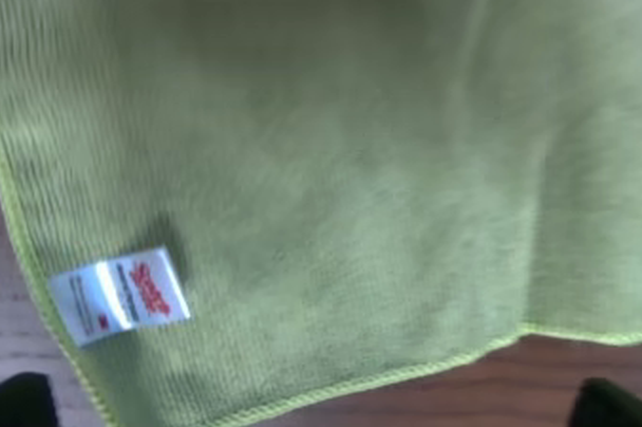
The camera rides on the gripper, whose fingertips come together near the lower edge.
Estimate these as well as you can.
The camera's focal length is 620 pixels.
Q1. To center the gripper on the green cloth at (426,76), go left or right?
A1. Right!

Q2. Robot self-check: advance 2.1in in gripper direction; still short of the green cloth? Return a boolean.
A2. true

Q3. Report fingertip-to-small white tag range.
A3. 3.8in away.

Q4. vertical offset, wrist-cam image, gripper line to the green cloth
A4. Should be 0.8in up.

